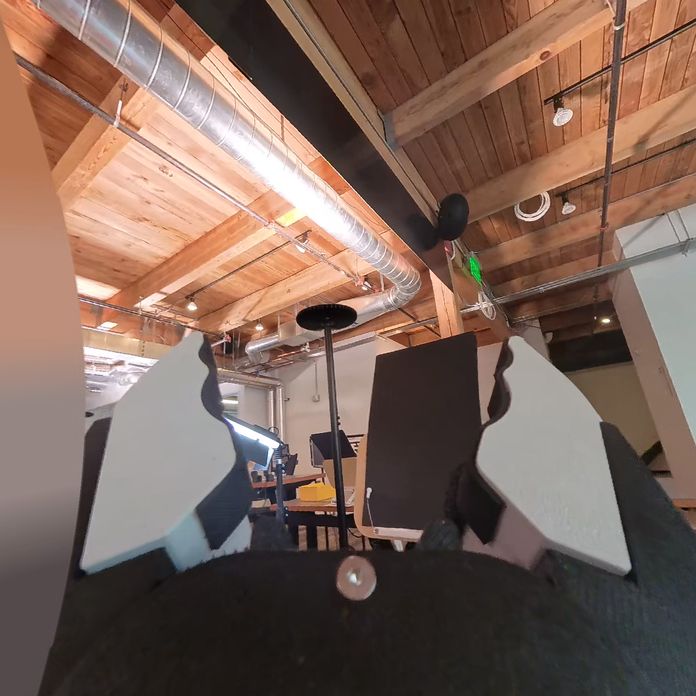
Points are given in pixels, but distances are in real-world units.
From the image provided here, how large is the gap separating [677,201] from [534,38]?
2725 millimetres

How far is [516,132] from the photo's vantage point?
275.2cm

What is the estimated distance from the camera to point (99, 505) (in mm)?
65

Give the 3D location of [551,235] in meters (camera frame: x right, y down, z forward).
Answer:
(2.462, -1.353, 3.970)

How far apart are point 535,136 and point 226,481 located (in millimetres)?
3662

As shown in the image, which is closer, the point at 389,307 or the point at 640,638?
the point at 640,638

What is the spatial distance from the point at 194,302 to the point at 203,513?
5380mm

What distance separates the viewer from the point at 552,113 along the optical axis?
2.612 metres

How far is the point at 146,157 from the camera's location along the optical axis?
2.766 m

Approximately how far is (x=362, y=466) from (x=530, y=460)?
2.597ft

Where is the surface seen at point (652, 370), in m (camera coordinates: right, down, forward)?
(3.877, 0.294, 4.158)

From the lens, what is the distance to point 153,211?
3.354 meters

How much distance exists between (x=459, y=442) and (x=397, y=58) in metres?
2.571

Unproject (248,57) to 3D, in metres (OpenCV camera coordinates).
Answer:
(-0.365, -1.075, 1.250)

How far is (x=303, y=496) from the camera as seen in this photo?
2595 millimetres

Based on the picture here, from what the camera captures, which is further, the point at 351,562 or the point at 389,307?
the point at 389,307

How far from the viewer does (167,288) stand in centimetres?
405.6

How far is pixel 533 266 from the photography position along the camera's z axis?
491.2 centimetres

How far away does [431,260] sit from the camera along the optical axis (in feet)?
8.983
